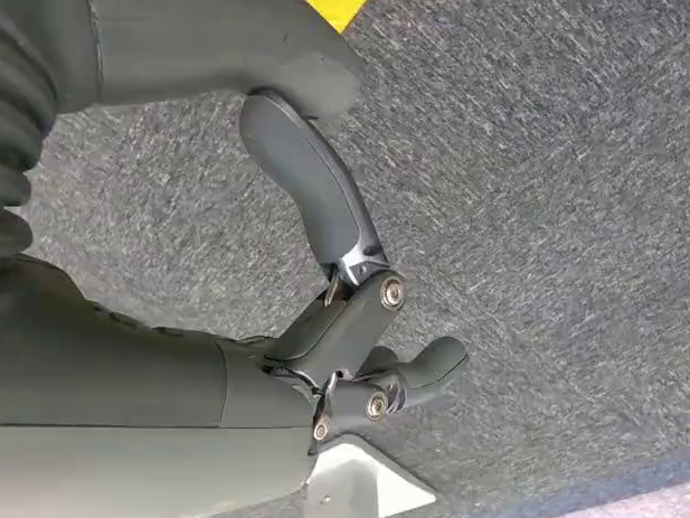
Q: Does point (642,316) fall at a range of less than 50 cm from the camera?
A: no
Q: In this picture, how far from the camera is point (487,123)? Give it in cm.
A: Looks like 62.3 cm.
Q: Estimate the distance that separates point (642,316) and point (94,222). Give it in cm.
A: roughly 96.4 cm
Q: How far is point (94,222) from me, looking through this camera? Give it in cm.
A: The camera is 91.5 cm from point (94,222).
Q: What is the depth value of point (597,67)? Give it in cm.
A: Close to 55.2 cm.
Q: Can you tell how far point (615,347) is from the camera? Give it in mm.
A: About 790 mm.
